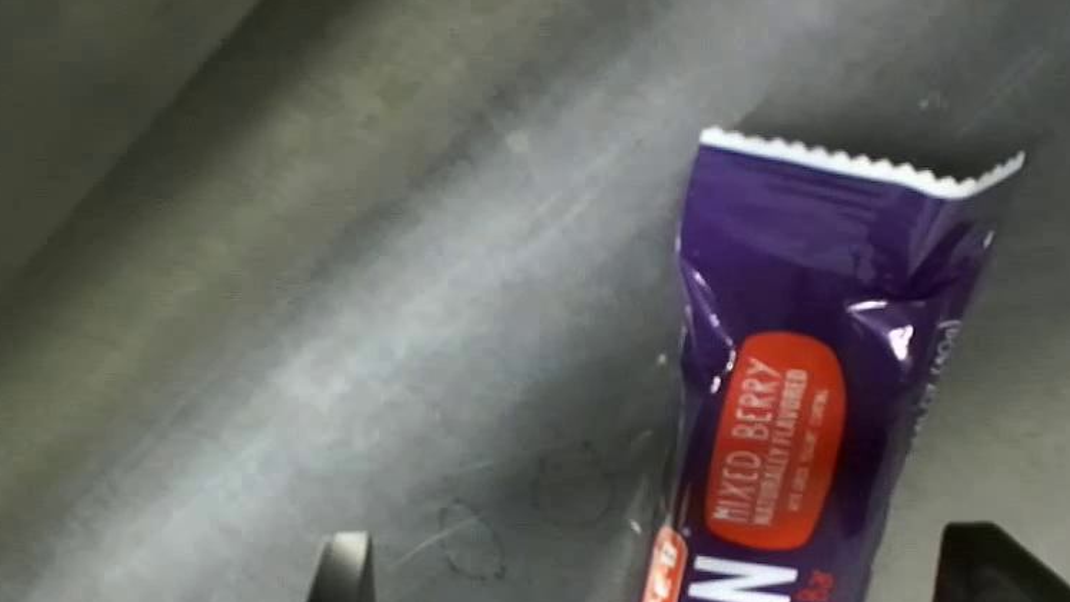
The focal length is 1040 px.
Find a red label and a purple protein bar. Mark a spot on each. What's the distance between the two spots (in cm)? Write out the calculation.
Red label: pixel (787, 395), depth ~ 16.4 cm
Purple protein bar: pixel (831, 242), depth ~ 15.5 cm
Gap across the image ~ 2.3 cm
Depth gap = 16.4 - 15.5 = 0.9 cm
Distance = sqrt(gap across the image**2 + depth gap**2) = sqrt(2.3**2 + 0.9**2) = 2.5 cm
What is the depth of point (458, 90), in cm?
16.7
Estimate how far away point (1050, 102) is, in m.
0.159
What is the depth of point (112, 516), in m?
0.207
